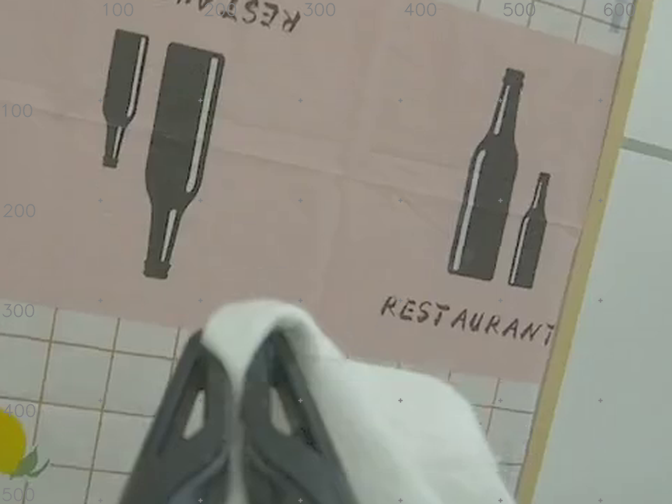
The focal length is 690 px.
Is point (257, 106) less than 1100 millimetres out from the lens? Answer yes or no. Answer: Yes.
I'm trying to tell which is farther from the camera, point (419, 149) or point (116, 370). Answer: Point (419, 149).
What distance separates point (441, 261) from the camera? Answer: 615 millimetres.
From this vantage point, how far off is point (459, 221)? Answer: 618 millimetres.
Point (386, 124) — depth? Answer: 585 millimetres.
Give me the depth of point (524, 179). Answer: 639 millimetres.
